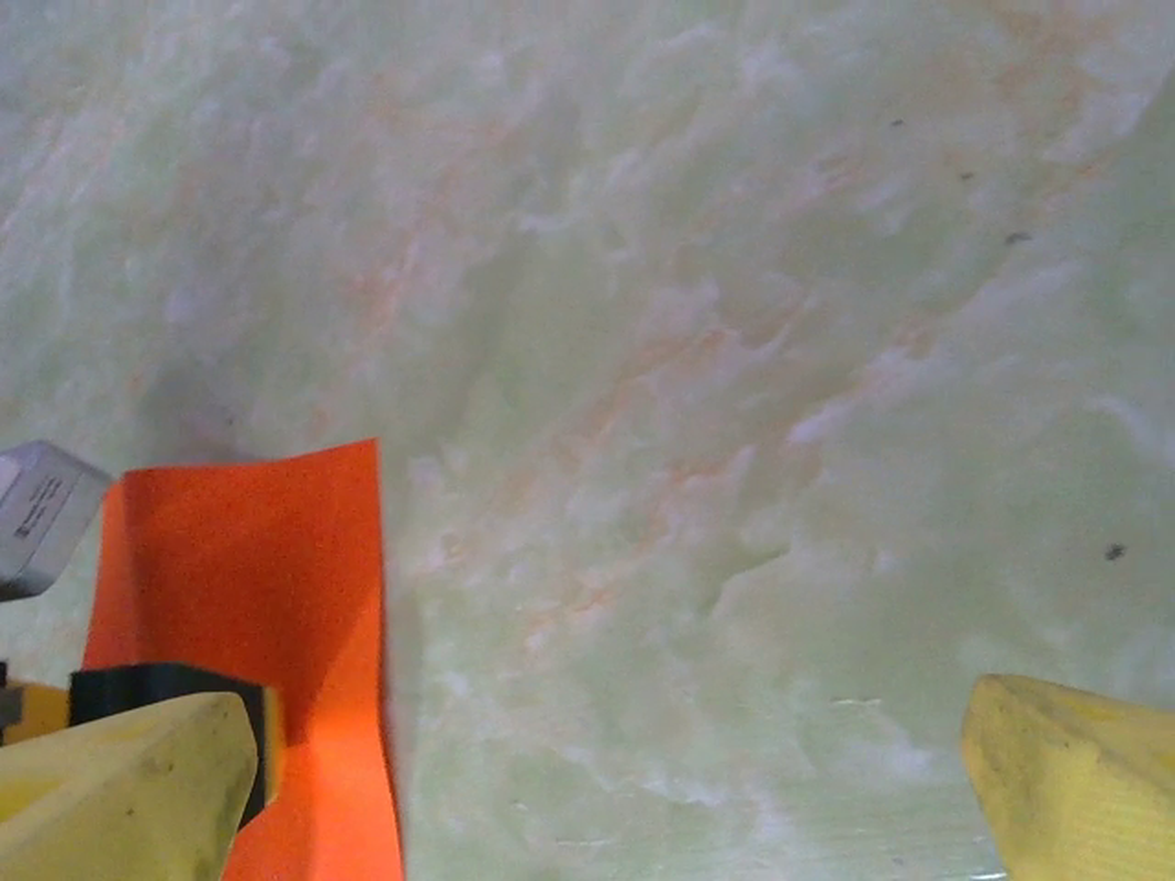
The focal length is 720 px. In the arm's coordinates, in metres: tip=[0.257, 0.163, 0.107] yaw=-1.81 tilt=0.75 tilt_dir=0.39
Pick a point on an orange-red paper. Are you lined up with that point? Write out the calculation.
Orange-red paper: at (243, 569)
Spot straight below the gripper: (795, 636)
Error right in the image: about -0.207 m
Error up in the image: about 0.017 m
Image right, in the arm's axes = (cos(yaw), sin(yaw)) = (cos(-1.81), sin(-1.81)) = (-0.237, -0.972)
Image up, in the arm's axes = (-sin(yaw), cos(yaw)) = (0.972, -0.237)
Move = error right * image right + error up * image up = -0.207 * (-0.237, -0.972) + 0.017 * (0.972, -0.237) = (0.066, 0.197) m
New position = tip + move = (0.257, 0.163) + (0.066, 0.197) = (0.323, 0.360) m
Distance to move = sqrt(0.066^2 + 0.197^2) = 0.208 m
Lined up (within 0.02 m)? 0.208 >= 0.02, so no
